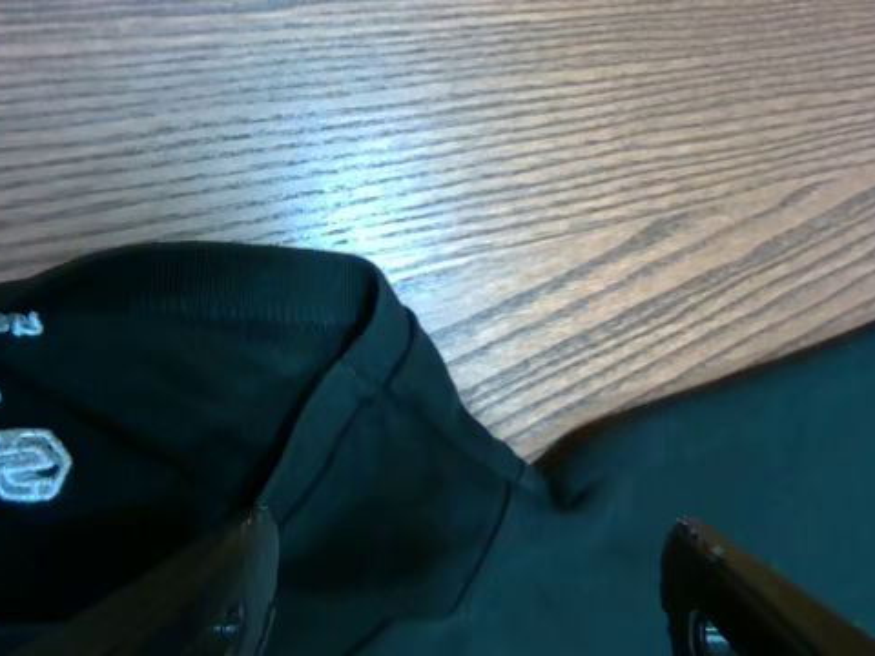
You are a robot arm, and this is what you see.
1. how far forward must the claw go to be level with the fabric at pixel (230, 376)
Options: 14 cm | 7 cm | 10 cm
7 cm
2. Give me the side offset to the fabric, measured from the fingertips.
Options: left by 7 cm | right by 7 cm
left by 7 cm
